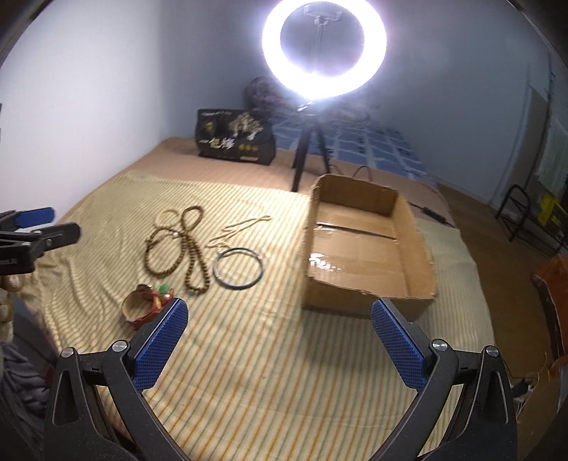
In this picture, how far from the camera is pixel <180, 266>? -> 29.9 centimetres
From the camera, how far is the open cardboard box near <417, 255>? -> 27.9 centimetres
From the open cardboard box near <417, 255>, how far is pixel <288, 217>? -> 23.3 centimetres
